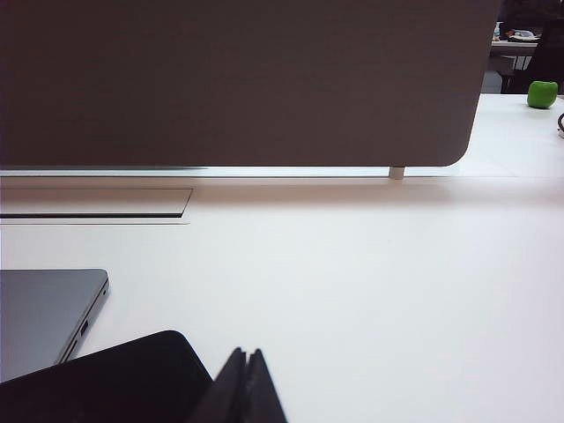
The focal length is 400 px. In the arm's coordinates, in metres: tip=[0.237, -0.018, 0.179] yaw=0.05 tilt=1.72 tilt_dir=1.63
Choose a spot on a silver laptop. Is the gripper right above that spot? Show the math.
Silver laptop: at (49, 307)
Going straight down, the gripper lands: below the image
Error right in the image ~ -0.185 m
Error up in the image ~ 0.192 m
Image right, in the arm's axes = (cos(yaw), sin(yaw)) = (cos(0.05), sin(0.05)) = (0.999, 0.050)
Image up, in the arm's axes = (-sin(yaw), cos(yaw)) = (-0.050, 0.999)
Move = error right * image right + error up * image up = -0.185 * (0.999, 0.050) + 0.192 * (-0.050, 0.999) = (-0.194, 0.183) m
New position = tip + move = (0.237, -0.018) + (-0.194, 0.183) = (0.043, 0.165) m
Length of the move = sqrt((-0.194)**2 + 0.183**2) = 0.267 m
Lined up (within 0.02 m)? 0.267 >= 0.02, so no
